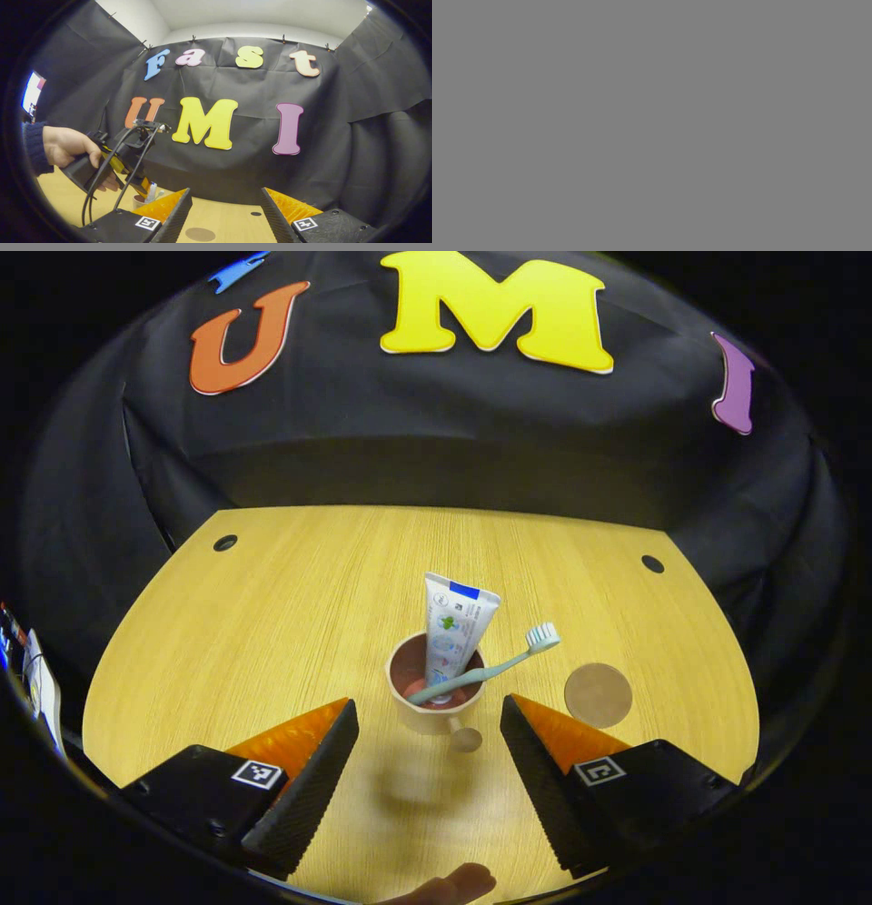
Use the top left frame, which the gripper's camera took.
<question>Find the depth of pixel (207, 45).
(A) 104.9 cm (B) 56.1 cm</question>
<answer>A</answer>
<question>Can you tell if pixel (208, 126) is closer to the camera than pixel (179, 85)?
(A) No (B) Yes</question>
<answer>B</answer>
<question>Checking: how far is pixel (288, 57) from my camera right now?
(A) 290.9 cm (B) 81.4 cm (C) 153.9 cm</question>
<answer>B</answer>
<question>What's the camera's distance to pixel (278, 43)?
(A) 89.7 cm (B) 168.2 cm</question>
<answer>A</answer>
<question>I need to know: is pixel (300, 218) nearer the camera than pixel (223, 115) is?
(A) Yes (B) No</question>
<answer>A</answer>
